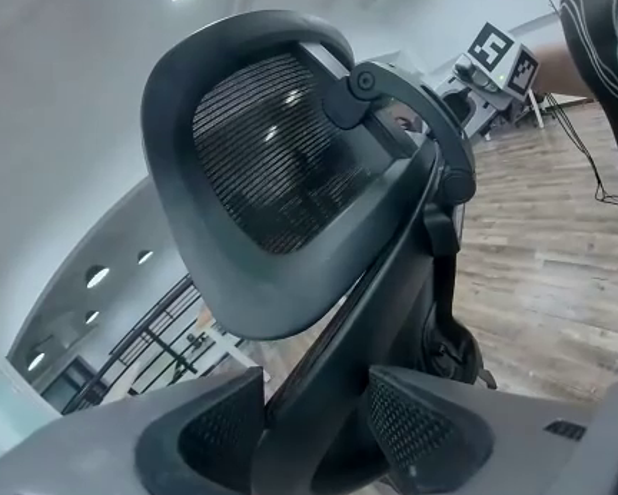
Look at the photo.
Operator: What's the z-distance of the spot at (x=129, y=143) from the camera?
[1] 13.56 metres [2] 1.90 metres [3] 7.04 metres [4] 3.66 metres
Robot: 2
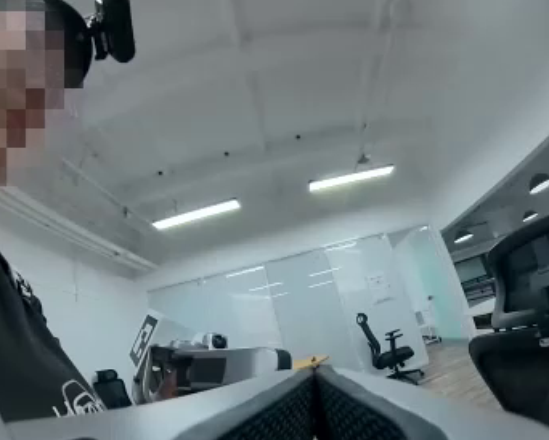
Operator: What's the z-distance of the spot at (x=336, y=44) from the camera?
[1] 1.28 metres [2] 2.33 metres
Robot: 2
